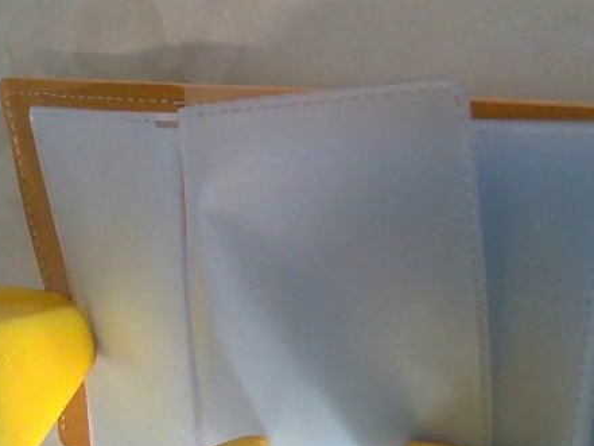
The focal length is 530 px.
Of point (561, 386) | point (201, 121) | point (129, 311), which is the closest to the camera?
point (561, 386)

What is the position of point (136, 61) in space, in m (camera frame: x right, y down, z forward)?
(-0.034, -0.034, 0.118)

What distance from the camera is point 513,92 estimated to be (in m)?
0.07

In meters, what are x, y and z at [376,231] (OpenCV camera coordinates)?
(0.012, 0.001, 0.082)

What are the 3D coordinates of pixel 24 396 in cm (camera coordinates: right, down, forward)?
(-5.5, 3.5, 10.9)

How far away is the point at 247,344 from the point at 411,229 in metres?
0.04

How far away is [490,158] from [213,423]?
81mm

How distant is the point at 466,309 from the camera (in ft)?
0.25

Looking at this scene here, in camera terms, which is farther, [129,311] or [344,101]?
[129,311]

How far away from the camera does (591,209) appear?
6.5 centimetres

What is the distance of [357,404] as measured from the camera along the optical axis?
0.09 metres

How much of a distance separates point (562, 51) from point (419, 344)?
0.154 feet

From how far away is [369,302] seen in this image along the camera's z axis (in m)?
0.09

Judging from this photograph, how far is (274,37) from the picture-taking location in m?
0.10

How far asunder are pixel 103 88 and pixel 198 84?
0.93 inches

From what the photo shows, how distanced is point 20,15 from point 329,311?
0.360ft

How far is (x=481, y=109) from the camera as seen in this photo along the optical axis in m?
0.07

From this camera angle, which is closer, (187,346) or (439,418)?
(439,418)

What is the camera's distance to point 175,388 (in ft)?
0.39

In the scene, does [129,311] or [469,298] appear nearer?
[469,298]

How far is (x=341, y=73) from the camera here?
3.53 inches

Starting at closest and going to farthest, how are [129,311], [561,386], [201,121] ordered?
1. [561,386]
2. [201,121]
3. [129,311]

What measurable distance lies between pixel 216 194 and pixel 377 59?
0.121 feet
